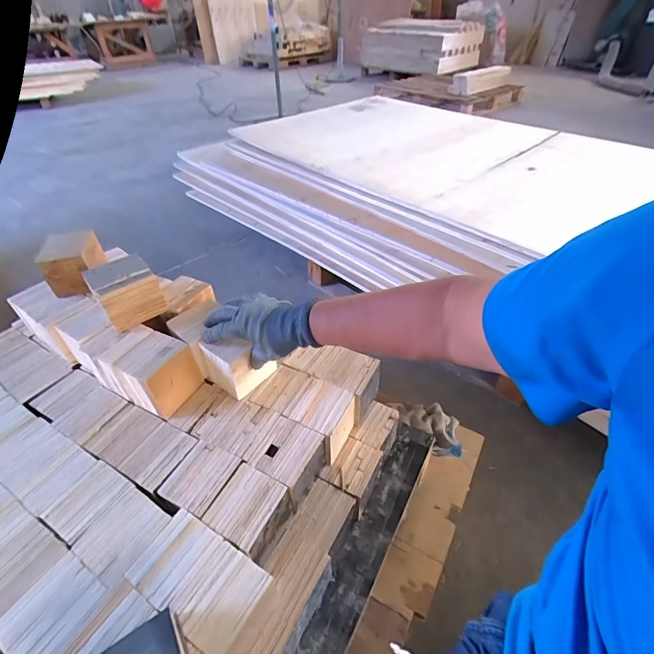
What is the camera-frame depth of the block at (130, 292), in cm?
62.0
